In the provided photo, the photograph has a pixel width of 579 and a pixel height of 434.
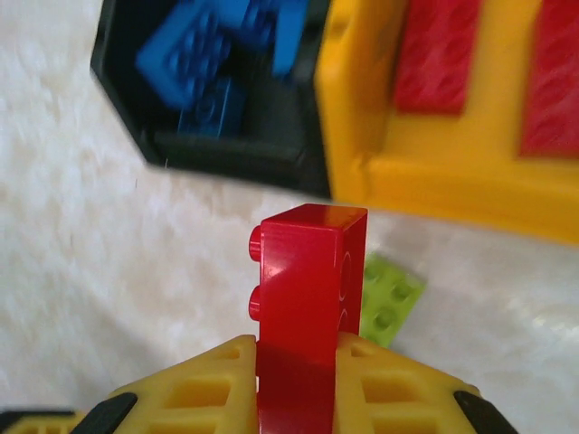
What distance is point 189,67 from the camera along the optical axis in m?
0.19

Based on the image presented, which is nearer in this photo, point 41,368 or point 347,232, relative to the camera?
point 347,232

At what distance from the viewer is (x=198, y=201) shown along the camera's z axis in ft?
0.78

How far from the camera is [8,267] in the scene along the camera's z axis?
0.32 metres

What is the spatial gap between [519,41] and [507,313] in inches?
5.04

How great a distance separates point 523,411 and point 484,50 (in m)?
0.17

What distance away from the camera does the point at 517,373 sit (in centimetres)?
16.0

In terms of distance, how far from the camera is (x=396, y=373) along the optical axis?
0.07 metres

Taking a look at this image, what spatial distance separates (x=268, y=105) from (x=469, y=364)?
0.18 meters

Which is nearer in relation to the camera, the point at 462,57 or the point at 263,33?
the point at 462,57

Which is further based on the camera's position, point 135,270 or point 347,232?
point 135,270

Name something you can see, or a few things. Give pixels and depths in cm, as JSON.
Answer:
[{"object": "black container", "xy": [231, 149], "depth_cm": 17.7}, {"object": "orange-yellow container", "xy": [435, 185], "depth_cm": 13.9}, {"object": "red lego", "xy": [312, 271], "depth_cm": 7.8}]

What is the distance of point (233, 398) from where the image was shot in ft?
0.20

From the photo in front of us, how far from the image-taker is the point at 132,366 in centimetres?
25.0

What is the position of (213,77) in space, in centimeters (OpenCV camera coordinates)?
(-4.4, -8.3, 20.5)

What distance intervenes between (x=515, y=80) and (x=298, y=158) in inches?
4.30

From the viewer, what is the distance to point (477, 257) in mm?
170

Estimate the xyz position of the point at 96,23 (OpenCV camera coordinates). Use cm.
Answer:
(-16.1, -16.4, 29.3)
